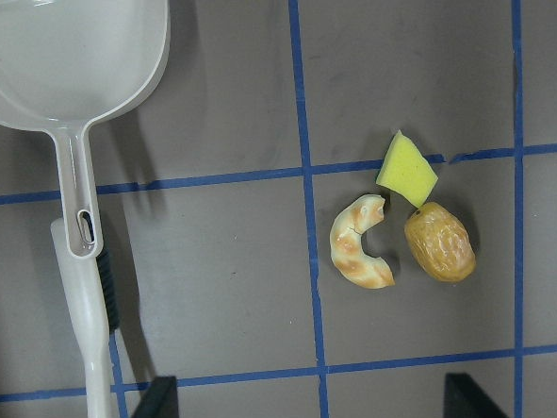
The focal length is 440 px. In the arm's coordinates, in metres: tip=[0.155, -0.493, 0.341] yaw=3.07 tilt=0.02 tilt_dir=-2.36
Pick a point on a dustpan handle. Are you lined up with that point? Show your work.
Dustpan handle: at (74, 167)
Where the gripper would land: (286, 251)
Offset right in the picture ≈ -0.201 m
Offset up in the picture ≈ 0.096 m
Picture right, in the arm's axes = (cos(yaw), sin(yaw)) = (cos(3.07), sin(3.07)) = (-0.997, 0.072)
Picture up, in the arm's axes = (-sin(yaw), cos(yaw)) = (-0.072, -0.997)
Move = offset right × picture right + offset up × picture up = -0.201 × (-0.997, 0.072) + 0.096 × (-0.072, -0.997) = (0.193, -0.110) m
New position = tip + move = (0.155, -0.493) + (0.193, -0.110) = (0.348, -0.603) m
Distance to move = √(0.193² + (-0.110)²) = 0.222 m
Lined up (within 0.02 m)? 0.222 ≥ 0.02, so no
